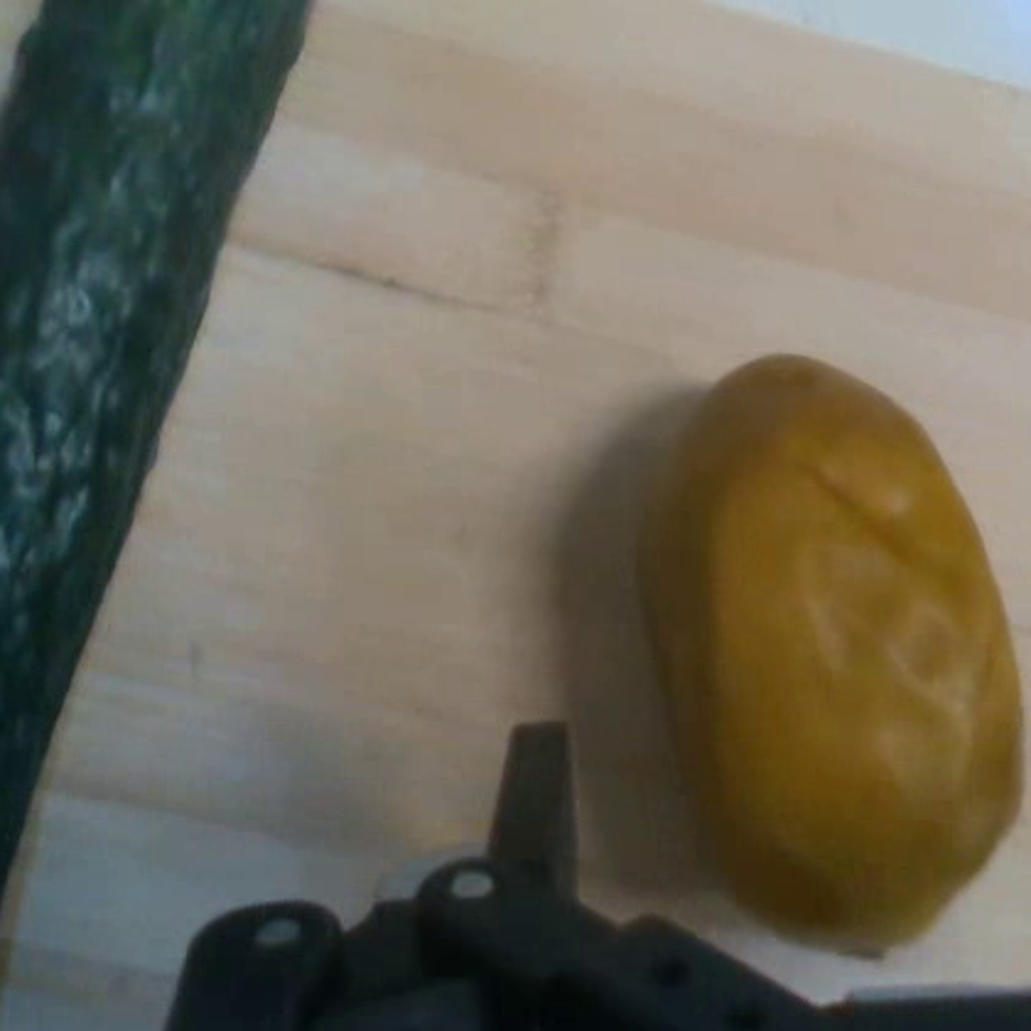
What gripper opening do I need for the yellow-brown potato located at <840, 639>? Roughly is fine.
2 inches
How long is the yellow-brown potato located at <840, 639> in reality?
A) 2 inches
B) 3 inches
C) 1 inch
B) 3 inches
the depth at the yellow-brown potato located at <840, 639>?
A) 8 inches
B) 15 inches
A) 8 inches
